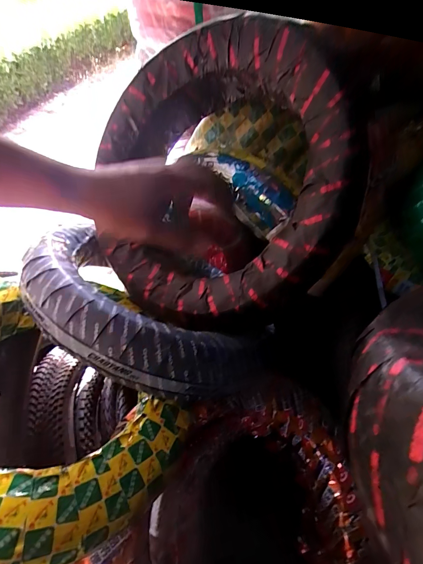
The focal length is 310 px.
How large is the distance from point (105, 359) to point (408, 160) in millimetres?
627

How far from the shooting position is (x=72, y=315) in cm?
34.6

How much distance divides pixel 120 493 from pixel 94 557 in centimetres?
13.2

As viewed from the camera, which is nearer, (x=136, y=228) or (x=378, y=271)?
(x=136, y=228)

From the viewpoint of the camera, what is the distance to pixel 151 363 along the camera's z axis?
1.138 feet

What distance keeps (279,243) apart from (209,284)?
0.373 ft

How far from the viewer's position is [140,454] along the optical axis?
34.2 cm

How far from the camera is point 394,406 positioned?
15.3 centimetres

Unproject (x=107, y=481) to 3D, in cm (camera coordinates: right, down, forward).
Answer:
(-10.2, 19.7, 31.1)

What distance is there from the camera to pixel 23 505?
0.28 meters

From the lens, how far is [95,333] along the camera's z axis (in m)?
0.34

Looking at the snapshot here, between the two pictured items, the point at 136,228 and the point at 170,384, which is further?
the point at 170,384

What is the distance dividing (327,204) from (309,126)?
0.10 metres

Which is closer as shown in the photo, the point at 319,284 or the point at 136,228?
the point at 136,228

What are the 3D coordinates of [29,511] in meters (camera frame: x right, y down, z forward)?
(-0.159, 0.200, 0.274)

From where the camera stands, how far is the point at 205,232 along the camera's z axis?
0.76m

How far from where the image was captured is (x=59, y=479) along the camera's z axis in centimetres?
30.1

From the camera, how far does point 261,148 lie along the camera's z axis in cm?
56.2

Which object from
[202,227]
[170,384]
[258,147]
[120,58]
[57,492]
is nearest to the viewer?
[57,492]

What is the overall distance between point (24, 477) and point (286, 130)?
1.965ft

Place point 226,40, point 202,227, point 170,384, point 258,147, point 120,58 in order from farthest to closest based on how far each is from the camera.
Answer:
point 120,58
point 202,227
point 258,147
point 226,40
point 170,384

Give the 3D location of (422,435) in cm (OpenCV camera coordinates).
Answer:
(8.8, 6.4, 13.2)

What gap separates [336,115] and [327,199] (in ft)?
0.30
